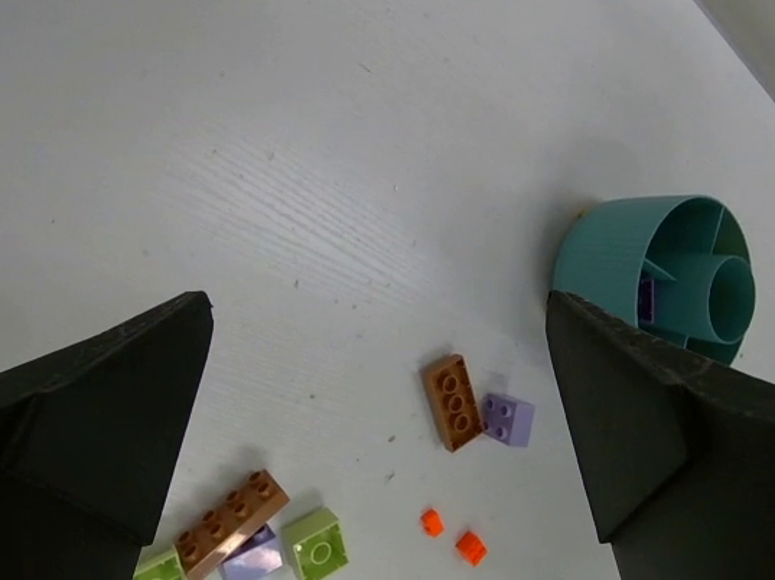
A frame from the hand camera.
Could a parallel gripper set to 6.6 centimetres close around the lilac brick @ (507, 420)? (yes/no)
yes
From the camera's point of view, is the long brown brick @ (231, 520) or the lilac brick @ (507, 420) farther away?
the lilac brick
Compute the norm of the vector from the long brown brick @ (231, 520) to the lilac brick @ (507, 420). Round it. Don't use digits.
twenty centimetres
